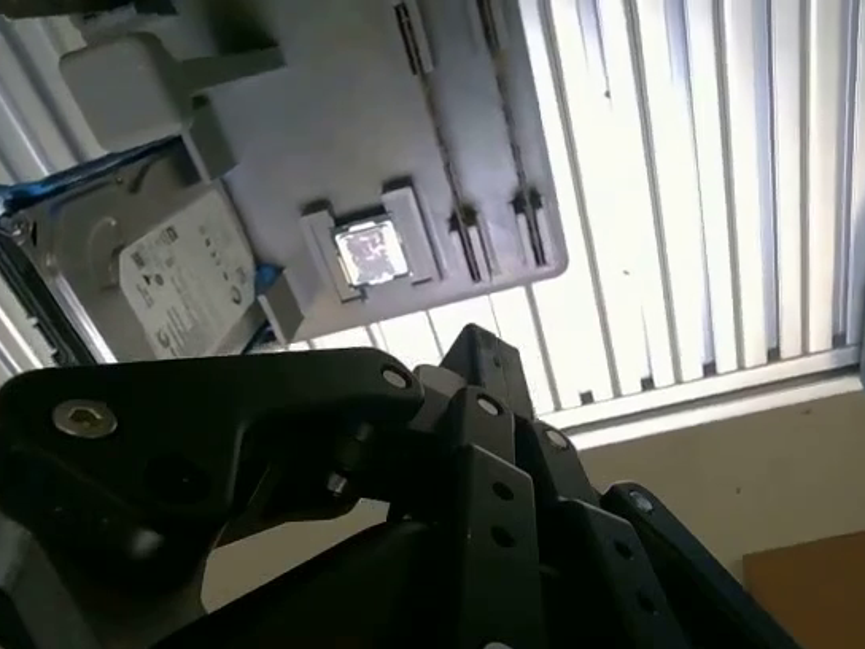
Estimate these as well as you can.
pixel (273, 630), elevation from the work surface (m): 0.303
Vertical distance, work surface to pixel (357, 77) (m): 0.000
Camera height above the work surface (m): 0.344
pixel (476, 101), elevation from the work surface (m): 0.000
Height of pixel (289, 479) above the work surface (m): 0.267
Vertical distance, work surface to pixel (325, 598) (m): 0.297
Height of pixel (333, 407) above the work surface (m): 0.263
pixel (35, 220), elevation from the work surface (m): 0.135
